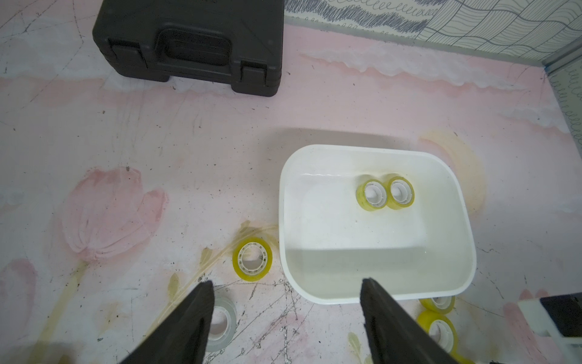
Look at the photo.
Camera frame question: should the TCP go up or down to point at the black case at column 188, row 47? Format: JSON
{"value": "up"}

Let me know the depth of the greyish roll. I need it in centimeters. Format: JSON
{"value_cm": 22.6}

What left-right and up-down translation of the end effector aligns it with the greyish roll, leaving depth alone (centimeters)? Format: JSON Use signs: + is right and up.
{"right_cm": -6.1, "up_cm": -14.4}

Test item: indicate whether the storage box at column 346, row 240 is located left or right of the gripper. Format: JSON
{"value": "right"}

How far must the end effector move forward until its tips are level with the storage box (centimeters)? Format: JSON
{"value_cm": 15.8}

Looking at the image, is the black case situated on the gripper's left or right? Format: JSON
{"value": "left"}

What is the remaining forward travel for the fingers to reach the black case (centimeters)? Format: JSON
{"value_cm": 26.6}

